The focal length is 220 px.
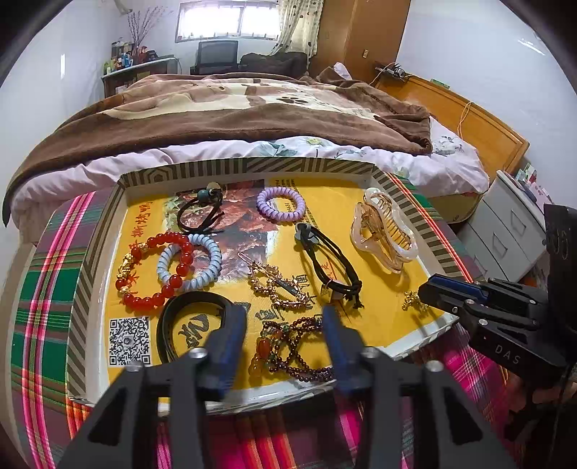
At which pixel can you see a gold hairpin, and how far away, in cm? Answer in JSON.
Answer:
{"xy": [278, 285], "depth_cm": 16.9}

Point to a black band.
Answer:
(188, 316)

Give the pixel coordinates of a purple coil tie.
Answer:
(281, 203)

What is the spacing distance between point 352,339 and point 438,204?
2.718 feet

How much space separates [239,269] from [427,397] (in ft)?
0.50

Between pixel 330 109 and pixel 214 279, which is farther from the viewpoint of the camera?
pixel 330 109

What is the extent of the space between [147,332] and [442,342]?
0.810 feet

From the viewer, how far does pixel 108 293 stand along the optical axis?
138 millimetres

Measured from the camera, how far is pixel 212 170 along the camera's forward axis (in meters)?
0.23

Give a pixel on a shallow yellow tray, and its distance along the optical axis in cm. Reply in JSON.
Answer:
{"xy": [327, 207], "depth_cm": 24.2}

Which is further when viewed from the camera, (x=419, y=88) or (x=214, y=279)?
(x=419, y=88)

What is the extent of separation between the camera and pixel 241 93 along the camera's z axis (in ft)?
2.52

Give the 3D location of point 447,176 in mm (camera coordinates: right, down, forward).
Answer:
(587, -278, 614)

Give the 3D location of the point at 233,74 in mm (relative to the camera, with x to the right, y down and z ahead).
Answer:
(-376, -1281, 1185)

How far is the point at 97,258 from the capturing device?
137mm

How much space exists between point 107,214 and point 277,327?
18.7 centimetres

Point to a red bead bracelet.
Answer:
[151, 266]

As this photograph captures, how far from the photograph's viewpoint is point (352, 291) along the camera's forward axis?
0.16m

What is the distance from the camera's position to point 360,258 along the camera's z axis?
0.660 feet

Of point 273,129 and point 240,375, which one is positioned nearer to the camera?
point 240,375

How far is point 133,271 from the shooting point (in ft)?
0.51

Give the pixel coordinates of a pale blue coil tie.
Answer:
[191, 263]

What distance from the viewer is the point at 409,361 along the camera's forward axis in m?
0.14
